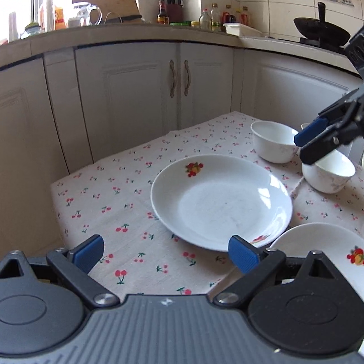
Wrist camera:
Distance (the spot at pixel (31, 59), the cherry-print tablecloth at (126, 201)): 44.4 cm
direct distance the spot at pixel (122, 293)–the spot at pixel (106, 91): 55.8 cm
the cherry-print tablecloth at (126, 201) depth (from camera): 28.7 cm
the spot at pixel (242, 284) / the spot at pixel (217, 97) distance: 97.8 cm
